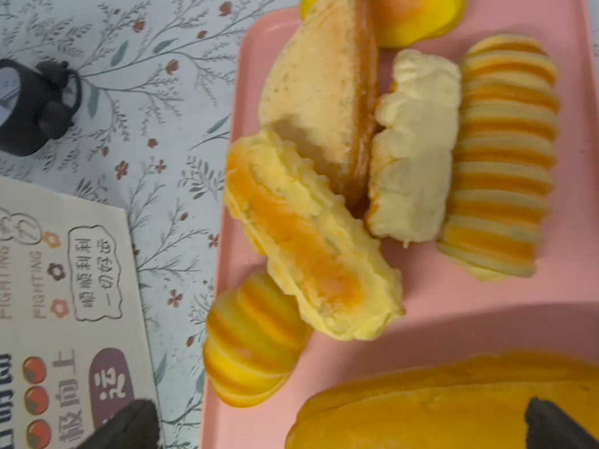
Q1. If the picture were flipped upside down, would the long loaf @ (499, 441) be below the ridged bun @ (253, 340)?
A1. no

Q2. Poking the long loaf @ (499, 441) so it drifts away from the ridged bun @ (253, 340): left or right side, as the camera sees it?
A2. left

Q3. Seen from the camera, would moving rightward make the gripper's sideways miss of the ridged bun @ (253, 340) worse?
A3. yes

Q4. Is the long loaf @ (499, 441) neither right of the centre nor in the exact middle of the photo?
A4. no

